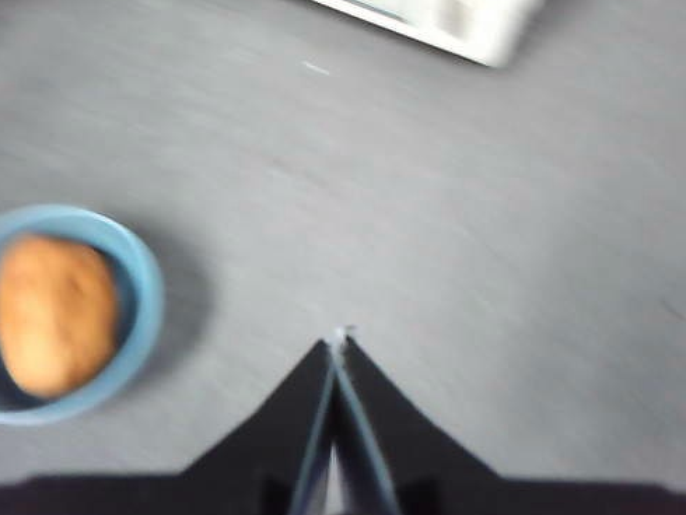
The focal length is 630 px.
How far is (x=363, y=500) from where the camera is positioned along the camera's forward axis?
0.096 meters

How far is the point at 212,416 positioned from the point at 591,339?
235 millimetres

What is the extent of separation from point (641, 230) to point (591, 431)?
0.463 ft

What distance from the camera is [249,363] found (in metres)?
0.386

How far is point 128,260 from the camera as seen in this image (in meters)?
0.374

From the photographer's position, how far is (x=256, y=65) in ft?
1.550

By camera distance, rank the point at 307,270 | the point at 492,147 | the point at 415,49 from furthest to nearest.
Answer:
1. the point at 415,49
2. the point at 492,147
3. the point at 307,270

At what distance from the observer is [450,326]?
396mm

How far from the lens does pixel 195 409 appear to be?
1.232 ft

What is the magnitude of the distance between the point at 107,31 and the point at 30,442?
303 mm

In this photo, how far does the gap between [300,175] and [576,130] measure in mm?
201

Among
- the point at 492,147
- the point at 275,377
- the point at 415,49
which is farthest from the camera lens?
the point at 415,49

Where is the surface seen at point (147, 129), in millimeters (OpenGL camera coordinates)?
(-140, 92, -448)

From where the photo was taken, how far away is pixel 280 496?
6.9 centimetres

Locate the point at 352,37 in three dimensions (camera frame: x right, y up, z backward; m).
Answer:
(0.007, 0.172, -0.484)

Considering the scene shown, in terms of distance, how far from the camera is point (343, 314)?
399 millimetres

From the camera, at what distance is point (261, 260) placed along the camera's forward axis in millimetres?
411

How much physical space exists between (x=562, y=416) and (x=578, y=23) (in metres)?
0.307

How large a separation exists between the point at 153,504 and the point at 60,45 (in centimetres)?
49.9

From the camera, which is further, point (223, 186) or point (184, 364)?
point (223, 186)

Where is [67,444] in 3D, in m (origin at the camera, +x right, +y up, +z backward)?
(-0.158, -0.107, -0.368)

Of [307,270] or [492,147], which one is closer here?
[307,270]

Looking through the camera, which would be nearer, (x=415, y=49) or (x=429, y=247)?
(x=429, y=247)
